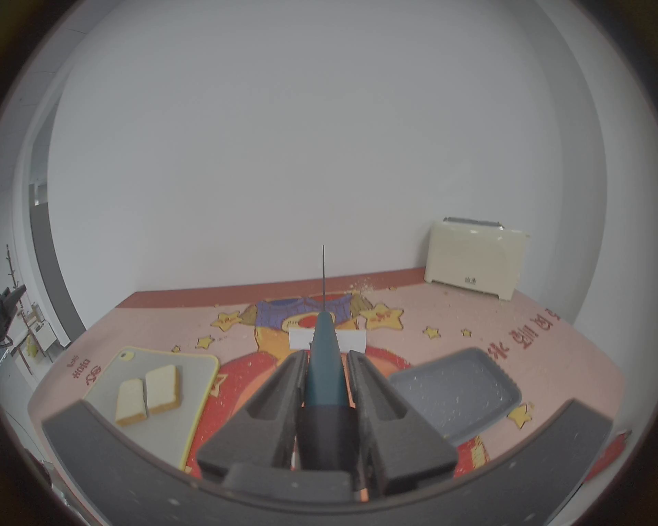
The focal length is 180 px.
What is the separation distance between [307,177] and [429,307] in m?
0.394

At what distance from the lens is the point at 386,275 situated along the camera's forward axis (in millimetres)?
477

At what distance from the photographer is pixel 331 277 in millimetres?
485

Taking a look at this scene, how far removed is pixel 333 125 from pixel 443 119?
12.78 inches

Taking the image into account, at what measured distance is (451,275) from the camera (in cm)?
37.8

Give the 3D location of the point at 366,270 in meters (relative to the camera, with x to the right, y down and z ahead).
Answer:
(0.107, 0.022, 0.495)

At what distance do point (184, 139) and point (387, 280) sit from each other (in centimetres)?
65.6

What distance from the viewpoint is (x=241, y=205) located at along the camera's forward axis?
403 millimetres

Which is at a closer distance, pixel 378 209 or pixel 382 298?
pixel 382 298

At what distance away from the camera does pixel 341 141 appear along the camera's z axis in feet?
1.228

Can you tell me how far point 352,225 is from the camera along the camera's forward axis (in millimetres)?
448

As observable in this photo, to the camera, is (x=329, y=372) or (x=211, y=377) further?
(x=211, y=377)

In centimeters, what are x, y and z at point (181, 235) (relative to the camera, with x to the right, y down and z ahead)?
(-41.4, -7.6, 40.7)

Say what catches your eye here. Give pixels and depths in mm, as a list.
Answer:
- grey tray [452, 393]: 153 mm

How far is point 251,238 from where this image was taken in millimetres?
433

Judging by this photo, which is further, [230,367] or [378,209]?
[378,209]

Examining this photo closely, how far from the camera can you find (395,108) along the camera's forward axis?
13.74 inches

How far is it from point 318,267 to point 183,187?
431mm
